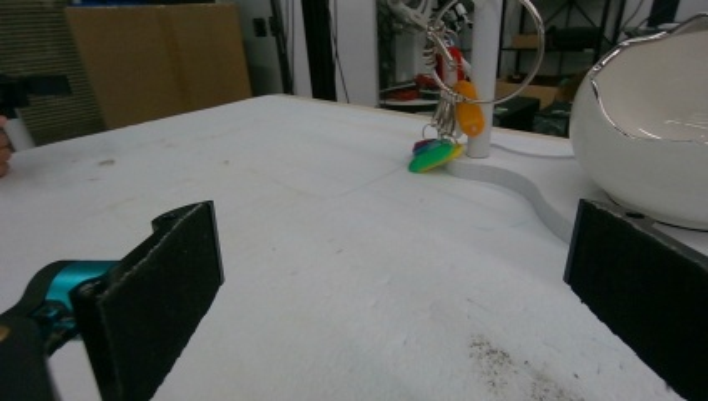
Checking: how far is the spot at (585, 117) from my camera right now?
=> 0.215 metres
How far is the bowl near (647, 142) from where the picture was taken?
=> 0.179 metres
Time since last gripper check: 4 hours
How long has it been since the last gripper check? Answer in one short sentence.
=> It has been 4 hours since the last gripper check.
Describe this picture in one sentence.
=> Two black gripper jaws reach over a white tabletop, with a stand holding keys and colourful tags and a shiny rounded vessel on the far right side.
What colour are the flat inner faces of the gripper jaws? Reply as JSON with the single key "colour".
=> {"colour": "black"}
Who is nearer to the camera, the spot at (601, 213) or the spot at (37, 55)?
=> the spot at (601, 213)
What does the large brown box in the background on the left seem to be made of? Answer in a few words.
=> Cardboard
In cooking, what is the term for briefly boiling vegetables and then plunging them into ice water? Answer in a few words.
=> Blanching
